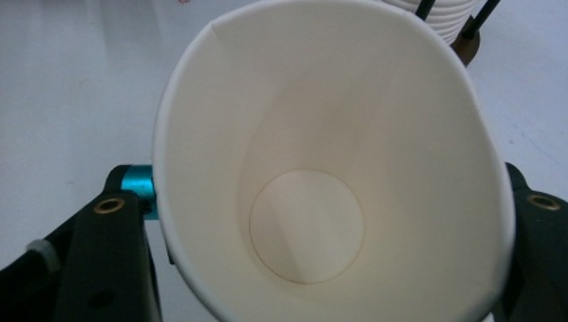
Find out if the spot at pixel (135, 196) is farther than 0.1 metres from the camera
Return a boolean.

false

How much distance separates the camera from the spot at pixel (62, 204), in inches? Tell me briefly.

The distance between the lens and the spot at pixel (62, 204) is 6.1 inches.

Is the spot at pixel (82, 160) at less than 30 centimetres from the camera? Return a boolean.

true

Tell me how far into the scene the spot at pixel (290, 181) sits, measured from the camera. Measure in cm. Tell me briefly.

Measured from the camera, the spot at pixel (290, 181) is 12.3 centimetres away.

